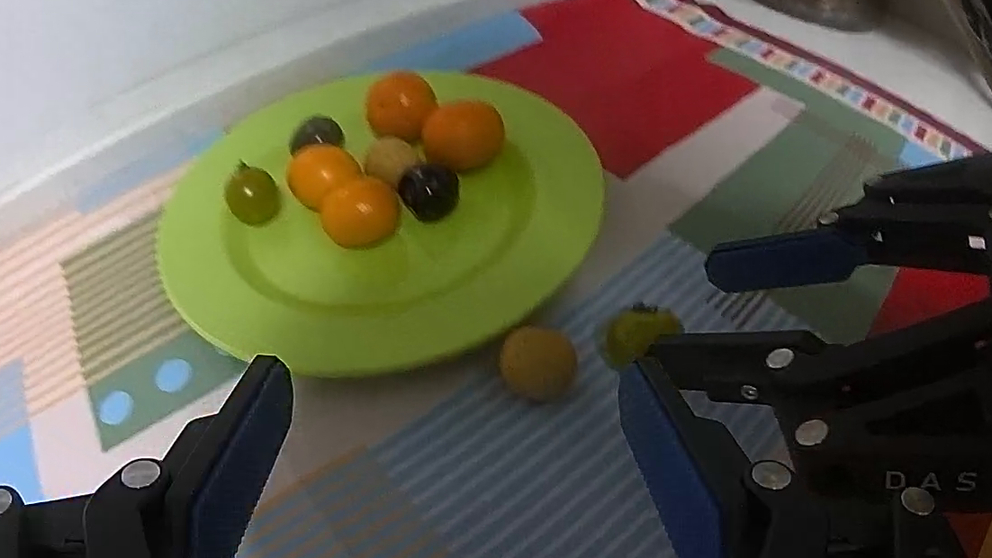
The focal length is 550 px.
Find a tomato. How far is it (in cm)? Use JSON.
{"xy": [635, 333], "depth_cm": 18.3}
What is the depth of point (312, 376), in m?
0.184
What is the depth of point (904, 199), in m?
0.133
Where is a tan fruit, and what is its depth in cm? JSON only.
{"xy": [536, 363], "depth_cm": 17.9}
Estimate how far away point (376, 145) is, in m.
0.269
